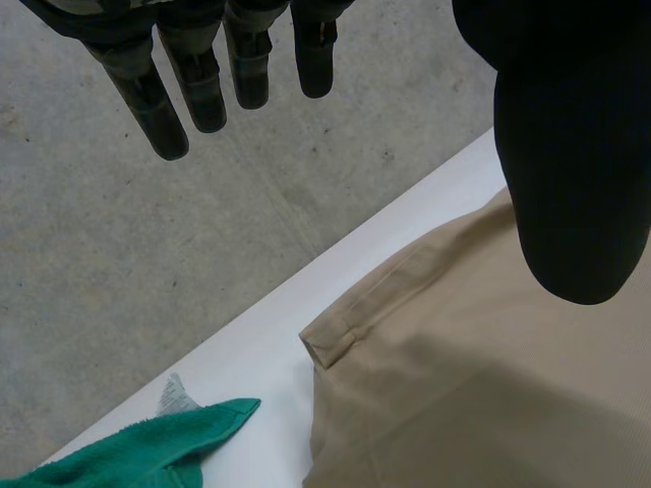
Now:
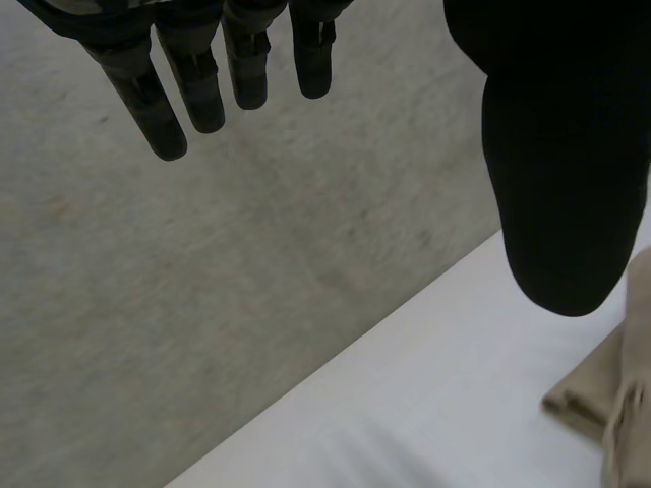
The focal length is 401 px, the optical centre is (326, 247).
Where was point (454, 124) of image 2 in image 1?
[419, 40]
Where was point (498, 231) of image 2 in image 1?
[461, 150]
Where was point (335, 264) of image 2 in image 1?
[298, 181]
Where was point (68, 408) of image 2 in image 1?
[39, 318]
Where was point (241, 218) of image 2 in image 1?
[202, 133]
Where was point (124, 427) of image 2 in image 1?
[96, 336]
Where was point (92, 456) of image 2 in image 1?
[66, 363]
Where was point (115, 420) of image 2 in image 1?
[86, 329]
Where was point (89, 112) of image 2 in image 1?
[29, 14]
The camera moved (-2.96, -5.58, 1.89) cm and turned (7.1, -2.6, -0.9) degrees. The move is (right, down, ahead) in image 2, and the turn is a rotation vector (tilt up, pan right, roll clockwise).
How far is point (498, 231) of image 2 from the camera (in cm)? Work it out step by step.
In image 1: (461, 150)
Lens distortion: small
Corrected for the turn = (461, 150) rotated by (-7.1, 2.6, 0.9) degrees = (480, 202)
Disparity in y = 202 − 231 = -29 px
Pixels from centre = 202 − 247 = -45 px
Depth = (focal length × move down − pixels from centre × move ahead) ÷ disparity = (401 × (-5.58) − (-45) × 1.89) ÷ (-29) = (-2237.58 − (-85.05)) ÷ (-29) = -2152.53 ÷ (-29) = 74.2 cm
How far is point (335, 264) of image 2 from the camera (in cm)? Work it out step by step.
In image 1: (298, 181)
Lens distortion: small
Corrected for the turn = (298, 181) rotated by (-7.1, 2.6, 0.9) degrees = (317, 231)
Disparity in y = 231 − 264 = -33 px
Pixels from centre = 231 − 247 = -16 px
Depth = (focal length × move down − pixels from centre × move ahead) ÷ disparity = (401 × (-5.58) − (-16) × 1.89) ÷ (-33) = (-2237.58 − (-30.24)) ÷ (-33) = -2207.34 ÷ (-33) = 66.9 cm
